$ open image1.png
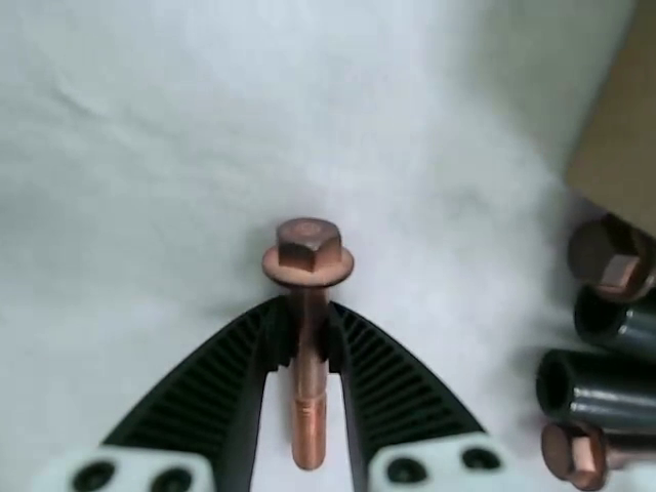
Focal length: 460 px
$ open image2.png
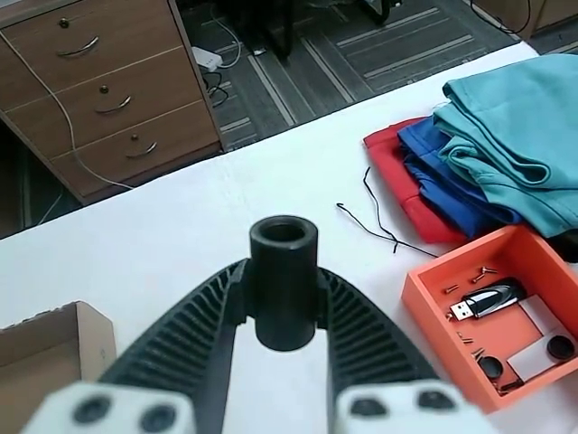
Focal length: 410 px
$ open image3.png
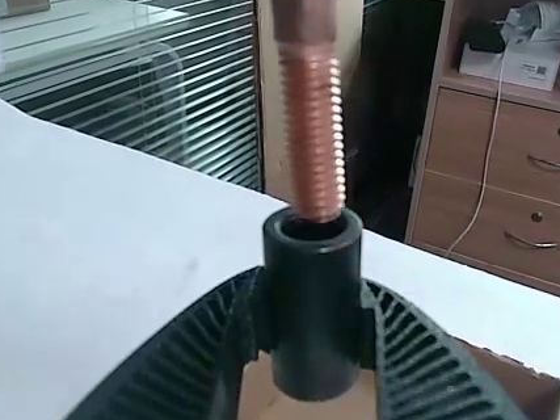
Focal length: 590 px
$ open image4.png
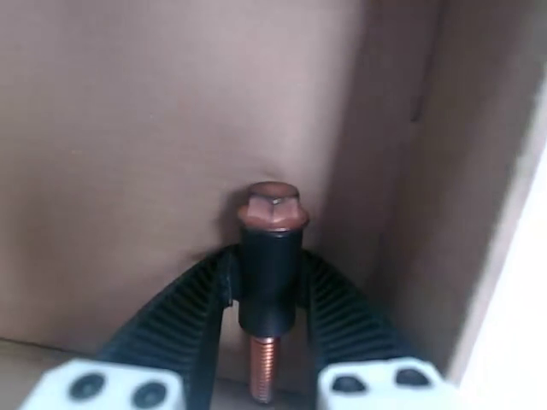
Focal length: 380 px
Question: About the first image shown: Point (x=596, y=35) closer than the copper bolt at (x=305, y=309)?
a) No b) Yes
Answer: b) Yes

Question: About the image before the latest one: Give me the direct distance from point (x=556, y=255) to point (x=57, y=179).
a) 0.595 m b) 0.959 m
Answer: b) 0.959 m

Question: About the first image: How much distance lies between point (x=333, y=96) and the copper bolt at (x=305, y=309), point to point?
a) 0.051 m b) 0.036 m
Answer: a) 0.051 m

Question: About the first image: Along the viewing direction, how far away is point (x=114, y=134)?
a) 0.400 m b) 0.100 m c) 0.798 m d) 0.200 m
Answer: b) 0.100 m

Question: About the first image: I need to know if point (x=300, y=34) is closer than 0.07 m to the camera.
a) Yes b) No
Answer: b) No

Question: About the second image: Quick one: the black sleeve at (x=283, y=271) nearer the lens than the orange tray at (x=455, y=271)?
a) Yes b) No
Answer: a) Yes

